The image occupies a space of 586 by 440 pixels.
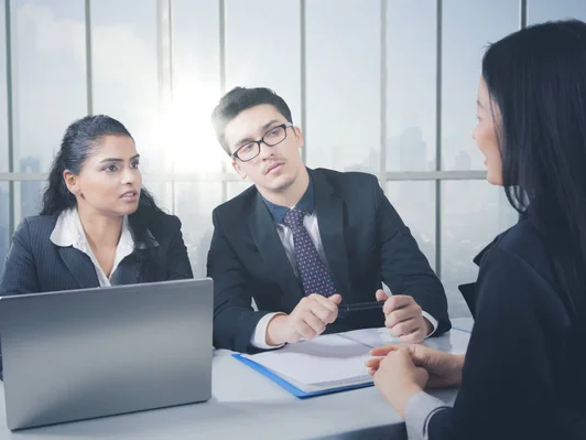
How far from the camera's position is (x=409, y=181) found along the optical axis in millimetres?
3374

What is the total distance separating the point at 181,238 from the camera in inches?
85.8

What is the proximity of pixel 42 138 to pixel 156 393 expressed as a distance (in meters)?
2.45

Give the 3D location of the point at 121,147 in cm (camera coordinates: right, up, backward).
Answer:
(-66, 28, -211)

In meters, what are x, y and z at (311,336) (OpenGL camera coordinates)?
(0.05, -0.30, -1.41)

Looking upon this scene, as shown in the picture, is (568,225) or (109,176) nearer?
(568,225)

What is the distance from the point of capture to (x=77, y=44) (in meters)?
3.00

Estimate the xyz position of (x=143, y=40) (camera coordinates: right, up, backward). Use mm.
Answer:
(-837, 1008, -3070)

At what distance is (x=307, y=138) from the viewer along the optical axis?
3.23m

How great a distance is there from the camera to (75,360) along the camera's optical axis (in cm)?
97

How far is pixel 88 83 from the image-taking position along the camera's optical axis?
3.03 m

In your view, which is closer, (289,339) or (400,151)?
(289,339)

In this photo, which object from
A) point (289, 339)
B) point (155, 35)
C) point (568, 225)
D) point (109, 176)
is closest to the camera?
point (568, 225)

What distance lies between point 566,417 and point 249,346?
88cm

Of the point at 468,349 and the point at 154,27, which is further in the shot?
the point at 154,27

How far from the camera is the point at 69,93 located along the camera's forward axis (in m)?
3.06

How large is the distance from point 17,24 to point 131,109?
773 millimetres

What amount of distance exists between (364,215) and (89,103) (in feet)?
5.85

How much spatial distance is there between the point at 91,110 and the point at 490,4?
8.26 ft

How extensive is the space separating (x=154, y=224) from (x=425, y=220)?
194 centimetres

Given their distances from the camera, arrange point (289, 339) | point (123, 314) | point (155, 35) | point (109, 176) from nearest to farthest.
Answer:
point (123, 314)
point (289, 339)
point (109, 176)
point (155, 35)

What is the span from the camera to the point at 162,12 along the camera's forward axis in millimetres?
3046

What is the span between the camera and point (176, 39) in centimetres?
307
